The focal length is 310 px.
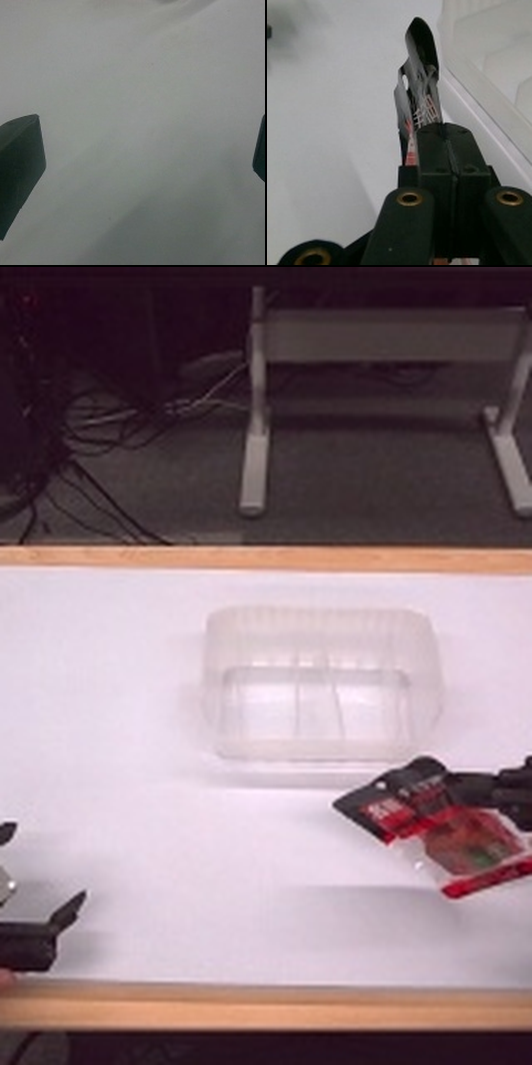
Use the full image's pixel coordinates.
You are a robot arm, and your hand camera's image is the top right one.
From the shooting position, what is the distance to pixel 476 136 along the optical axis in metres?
0.29

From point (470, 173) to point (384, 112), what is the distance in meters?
0.24

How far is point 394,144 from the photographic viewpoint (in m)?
0.29

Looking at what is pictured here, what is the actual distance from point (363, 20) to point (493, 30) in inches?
7.18

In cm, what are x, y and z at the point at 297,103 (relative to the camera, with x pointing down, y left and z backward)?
(-3.1, 10.9, -33.4)

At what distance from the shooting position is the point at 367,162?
28.0 centimetres

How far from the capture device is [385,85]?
338 mm

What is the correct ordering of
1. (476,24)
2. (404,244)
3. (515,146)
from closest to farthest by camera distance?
(404,244), (515,146), (476,24)

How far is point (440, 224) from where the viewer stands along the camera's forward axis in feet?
0.26

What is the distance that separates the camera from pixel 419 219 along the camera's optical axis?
0.07 meters

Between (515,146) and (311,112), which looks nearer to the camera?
(515,146)

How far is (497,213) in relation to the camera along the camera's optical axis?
6.7cm

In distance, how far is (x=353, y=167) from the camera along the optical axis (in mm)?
279

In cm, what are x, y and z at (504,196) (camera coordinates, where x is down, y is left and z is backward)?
(1.6, -2.5, -7.3)

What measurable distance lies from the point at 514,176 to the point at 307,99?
0.23 metres

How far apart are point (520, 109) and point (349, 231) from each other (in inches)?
6.72

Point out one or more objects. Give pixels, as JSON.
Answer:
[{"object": "packet", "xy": [419, 78]}]

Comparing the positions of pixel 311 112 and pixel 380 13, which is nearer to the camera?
pixel 311 112
